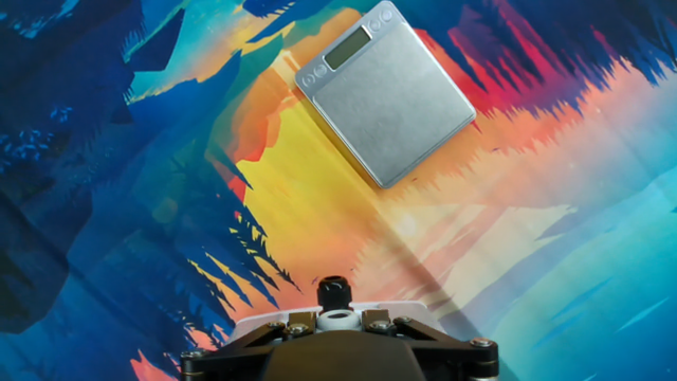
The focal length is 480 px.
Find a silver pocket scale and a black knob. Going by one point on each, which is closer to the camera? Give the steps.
Silver pocket scale: at (384, 94), depth ≈ 41.7 cm
Black knob: at (334, 295), depth ≈ 34.2 cm
Comparison: 34.2 < 41.7
Closer: black knob
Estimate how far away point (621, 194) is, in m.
0.454
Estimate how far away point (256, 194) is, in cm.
43.0
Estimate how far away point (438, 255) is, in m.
0.442
